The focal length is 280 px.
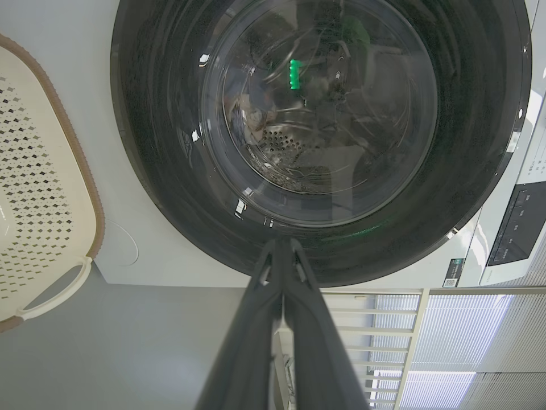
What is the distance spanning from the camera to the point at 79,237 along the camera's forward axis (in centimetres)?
39.9

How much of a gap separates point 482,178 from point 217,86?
333 mm

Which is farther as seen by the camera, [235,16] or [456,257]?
[456,257]

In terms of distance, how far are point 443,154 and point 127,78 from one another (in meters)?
0.368

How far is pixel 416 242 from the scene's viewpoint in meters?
0.348

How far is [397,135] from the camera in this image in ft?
1.101

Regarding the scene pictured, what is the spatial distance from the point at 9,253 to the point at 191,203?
26.2cm

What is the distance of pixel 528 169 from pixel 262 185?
1.131 ft

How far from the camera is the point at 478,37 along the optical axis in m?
0.245

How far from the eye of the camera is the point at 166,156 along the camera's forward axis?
13.62 inches

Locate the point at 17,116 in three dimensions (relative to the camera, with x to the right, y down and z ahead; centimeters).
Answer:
(-32.2, -11.2, 35.0)

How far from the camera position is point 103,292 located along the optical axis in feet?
1.878

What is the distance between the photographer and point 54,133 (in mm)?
363

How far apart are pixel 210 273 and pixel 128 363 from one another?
35.3 centimetres

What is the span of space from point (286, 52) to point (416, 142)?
19.2cm

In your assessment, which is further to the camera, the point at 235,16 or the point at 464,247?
the point at 464,247

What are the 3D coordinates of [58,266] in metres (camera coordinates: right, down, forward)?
(-0.277, 0.080, 0.367)

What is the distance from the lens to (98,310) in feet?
1.836

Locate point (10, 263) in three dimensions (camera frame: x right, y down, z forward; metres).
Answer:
(-0.345, 0.077, 0.370)

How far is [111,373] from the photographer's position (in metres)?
0.584
